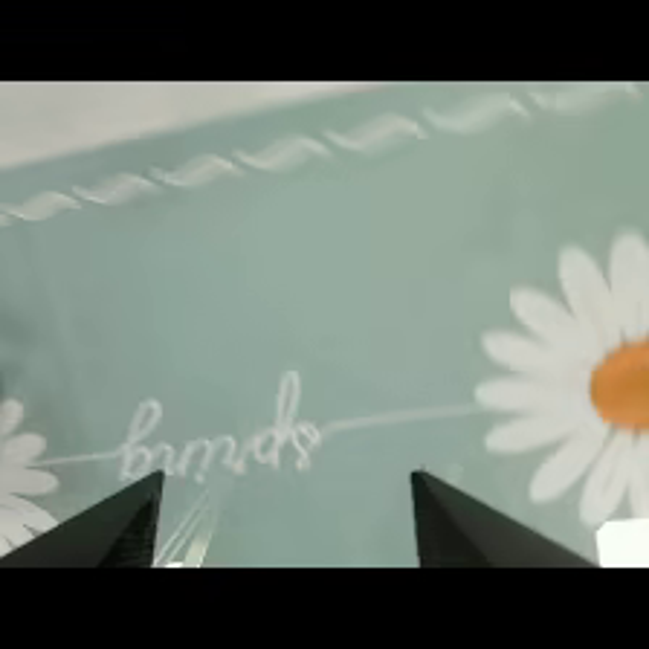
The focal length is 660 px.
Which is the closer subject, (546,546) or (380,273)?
(546,546)

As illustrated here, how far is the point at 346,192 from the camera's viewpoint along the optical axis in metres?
0.252

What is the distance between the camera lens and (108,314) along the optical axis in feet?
0.946

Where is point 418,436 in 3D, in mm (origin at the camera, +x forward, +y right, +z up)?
(269, 55, -30)

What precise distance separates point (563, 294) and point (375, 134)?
9.0 centimetres

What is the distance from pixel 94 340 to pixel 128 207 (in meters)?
0.061

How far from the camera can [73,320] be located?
0.294 m

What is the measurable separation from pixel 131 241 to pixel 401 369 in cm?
12.3

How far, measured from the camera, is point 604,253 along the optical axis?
234mm

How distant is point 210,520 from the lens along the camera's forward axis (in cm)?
30.6

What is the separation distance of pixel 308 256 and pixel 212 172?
0.051 metres

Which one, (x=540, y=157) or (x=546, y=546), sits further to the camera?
(x=540, y=157)

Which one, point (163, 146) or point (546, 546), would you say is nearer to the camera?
point (546, 546)

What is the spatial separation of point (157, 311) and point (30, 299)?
61mm

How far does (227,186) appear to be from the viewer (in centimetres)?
26.2

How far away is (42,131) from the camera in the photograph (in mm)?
276

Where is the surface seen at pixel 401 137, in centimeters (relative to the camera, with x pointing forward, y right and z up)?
(24.3, 4.4, 8.2)

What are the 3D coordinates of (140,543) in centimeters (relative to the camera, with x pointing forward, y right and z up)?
(17.2, -3.7, -4.7)

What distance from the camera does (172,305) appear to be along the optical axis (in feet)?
0.918

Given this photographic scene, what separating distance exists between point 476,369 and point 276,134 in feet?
0.388

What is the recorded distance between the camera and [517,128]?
233 millimetres
